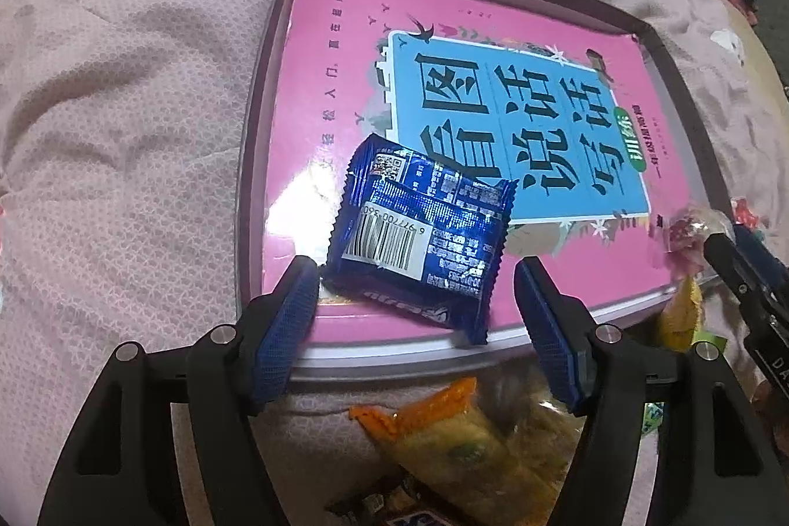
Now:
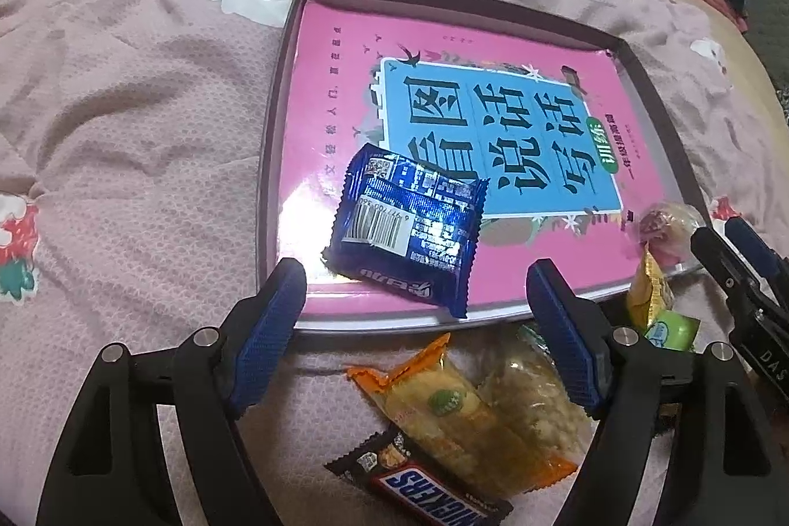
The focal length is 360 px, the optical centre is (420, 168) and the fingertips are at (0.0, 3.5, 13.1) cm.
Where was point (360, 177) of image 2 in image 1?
[364, 178]
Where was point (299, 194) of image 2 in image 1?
[290, 195]
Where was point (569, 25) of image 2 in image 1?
[595, 5]
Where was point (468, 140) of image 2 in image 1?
[489, 130]
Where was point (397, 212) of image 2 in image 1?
[410, 224]
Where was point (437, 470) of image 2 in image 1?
[450, 512]
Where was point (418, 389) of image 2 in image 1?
[435, 440]
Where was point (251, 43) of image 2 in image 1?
[236, 13]
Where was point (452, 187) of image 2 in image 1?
[476, 191]
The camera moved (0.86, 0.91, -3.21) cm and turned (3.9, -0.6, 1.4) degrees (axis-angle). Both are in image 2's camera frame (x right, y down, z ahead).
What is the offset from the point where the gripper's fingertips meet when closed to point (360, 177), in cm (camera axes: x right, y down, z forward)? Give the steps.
In image 1: (364, 178)
Lens distortion: small
Without the rotation = (364, 178) rotated by (-3.9, 0.6, -1.4) degrees = (368, 204)
Disparity in y = 204 - 177 = 27 px
Pixels from centre = 204 - 168 = 36 px
Depth = (focal length * move down - pixels from centre * move ahead) / disparity = (360 * 0.91 - 36 * (-3.21)) / 27 = (327.6 - (-115.56)) / 27 = 443.16 / 27 = 16.4 cm
Right of the camera = (x - centre x) * depth / focal length = (360 - 420) * 16.4 / 360 = -2.7 cm
Down from the camera = (y - centre y) * depth / focal length = (177 - 168) * 16.4 / 360 = 0.4 cm
Offset = (right, down, depth) - fingertips = (-2.7, 0.4, 16.4) - (0.0, 3.5, 13.1) = (-2.7, -3.1, 3.3) cm
Between the fingers? no
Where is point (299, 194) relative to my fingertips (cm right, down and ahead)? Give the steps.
In image 1: (290, 195)
Lens distortion: small
Without the rotation = (290, 195) rotated by (-3.9, 0.6, -1.4) degrees = (294, 223)
Disparity in y = 223 - 194 = 29 px
Pixels from centre = 223 - 168 = 55 px
Depth = (focal length * move down - pixels from centre * move ahead) / disparity = (360 * 0.91 - 55 * (-3.21)) / 29 = (327.6 - (-176.55)) / 29 = 504.15 / 29 = 17.4 cm
Right of the camera ≈ -6.1 cm
Down from the camera ≈ 1.3 cm
Offset = (right, down, depth) - fingertips = (-6.1, 1.3, 17.4) - (0.0, 3.5, 13.1) = (-6.1, -2.2, 4.3) cm
Between the fingers? no
